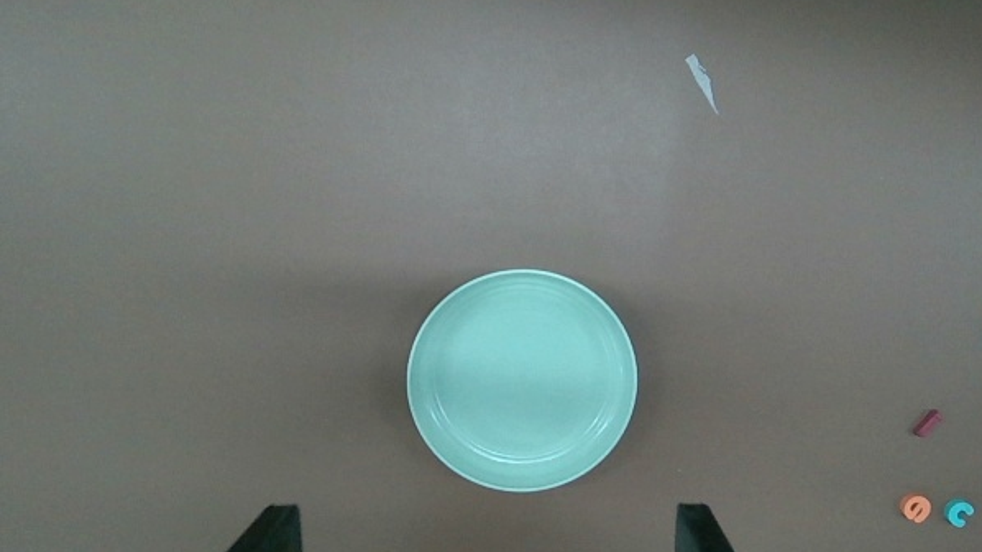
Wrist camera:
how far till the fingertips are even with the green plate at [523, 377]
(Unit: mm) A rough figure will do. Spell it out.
three hundred ninety-five millimetres
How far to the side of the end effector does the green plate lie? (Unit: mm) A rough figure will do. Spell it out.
right by three millimetres
